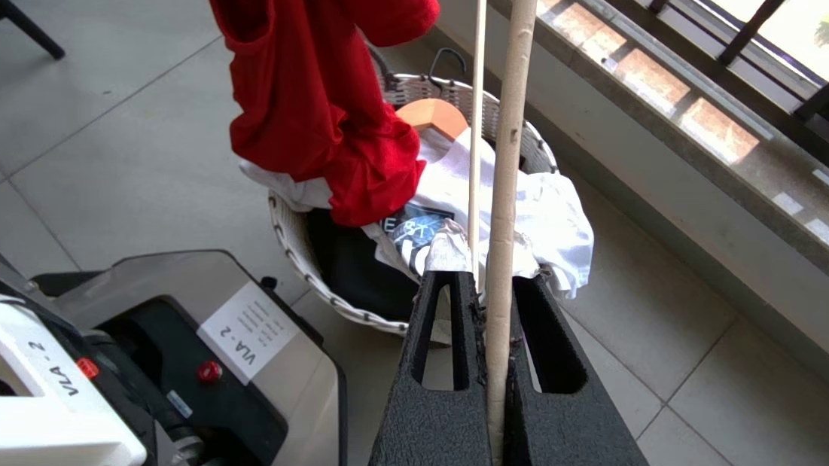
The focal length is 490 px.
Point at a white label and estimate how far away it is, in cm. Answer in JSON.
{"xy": [248, 328], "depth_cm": 63.2}
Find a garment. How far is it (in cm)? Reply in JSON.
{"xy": [318, 129], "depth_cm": 49.0}
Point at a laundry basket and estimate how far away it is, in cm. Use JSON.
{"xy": [406, 87], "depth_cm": 67.9}
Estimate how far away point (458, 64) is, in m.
1.056
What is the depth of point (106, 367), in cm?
43.5
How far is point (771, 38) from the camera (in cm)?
68.4
